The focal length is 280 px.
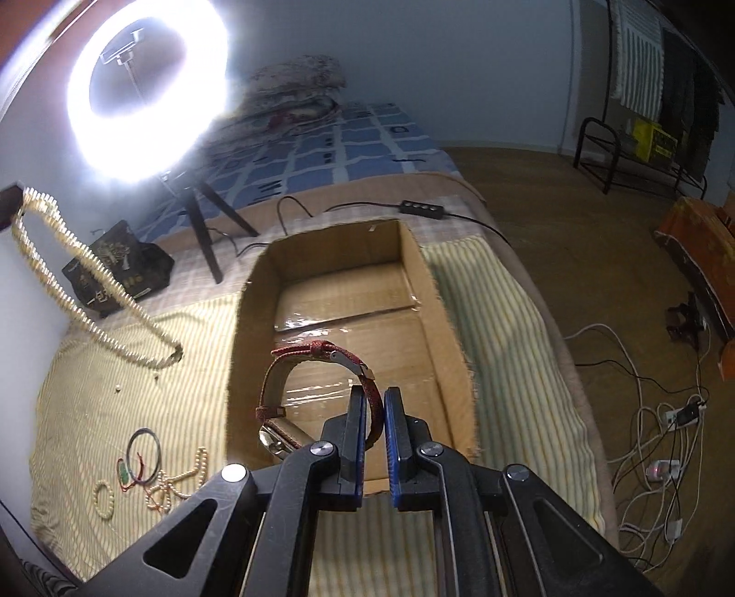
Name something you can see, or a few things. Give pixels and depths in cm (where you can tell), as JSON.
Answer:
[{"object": "necklace", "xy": [82, 294]}, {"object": "box", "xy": [440, 331], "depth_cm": 23.1}, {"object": "yellow striped cloth", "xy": [137, 394], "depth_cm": 28.0}, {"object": "red-strapped watch", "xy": [294, 385], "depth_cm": 26.1}]

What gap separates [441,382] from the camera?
0.238 meters

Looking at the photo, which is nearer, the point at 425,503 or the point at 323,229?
the point at 425,503

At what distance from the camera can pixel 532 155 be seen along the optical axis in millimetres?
1319

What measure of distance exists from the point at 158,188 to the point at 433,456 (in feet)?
4.149

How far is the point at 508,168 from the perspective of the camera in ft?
3.918

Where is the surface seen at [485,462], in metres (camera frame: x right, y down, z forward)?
(0.097, 0.119, 0.200)

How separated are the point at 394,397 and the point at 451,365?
114 mm

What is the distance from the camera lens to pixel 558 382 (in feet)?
0.758

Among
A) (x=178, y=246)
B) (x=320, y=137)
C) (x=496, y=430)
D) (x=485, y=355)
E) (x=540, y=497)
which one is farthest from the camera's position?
(x=320, y=137)

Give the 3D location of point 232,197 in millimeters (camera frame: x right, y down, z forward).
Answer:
(-352, -313, 616)

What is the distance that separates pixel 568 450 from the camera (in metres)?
0.188

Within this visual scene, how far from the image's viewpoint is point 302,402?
249 mm

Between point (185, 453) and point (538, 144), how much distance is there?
2.153 metres

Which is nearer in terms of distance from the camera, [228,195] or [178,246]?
[178,246]

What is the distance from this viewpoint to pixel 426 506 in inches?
2.58

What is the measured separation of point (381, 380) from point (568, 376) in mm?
200

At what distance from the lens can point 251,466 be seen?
0.186 meters
